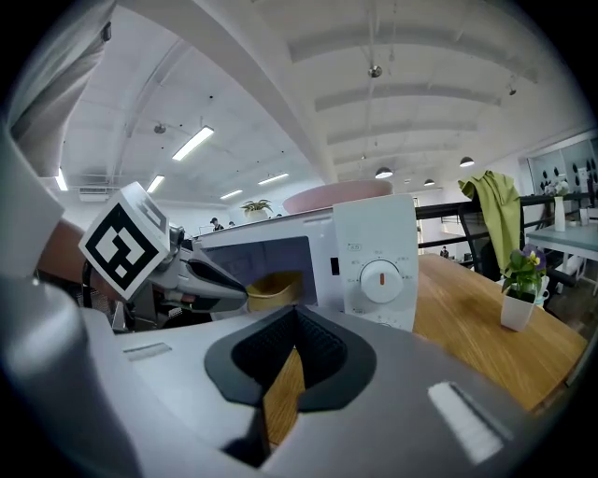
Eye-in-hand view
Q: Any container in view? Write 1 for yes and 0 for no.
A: 1
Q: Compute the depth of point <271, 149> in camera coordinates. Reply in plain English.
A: Along the camera's viewing axis, point <271, 149> is 369.3 cm out.
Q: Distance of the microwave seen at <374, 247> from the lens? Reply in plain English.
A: From the viewpoint of this photo, the microwave seen at <374, 247> is 12.5 cm away.
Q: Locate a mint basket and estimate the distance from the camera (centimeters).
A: I'd need a view that shows the mint basket, and this one doesn't.
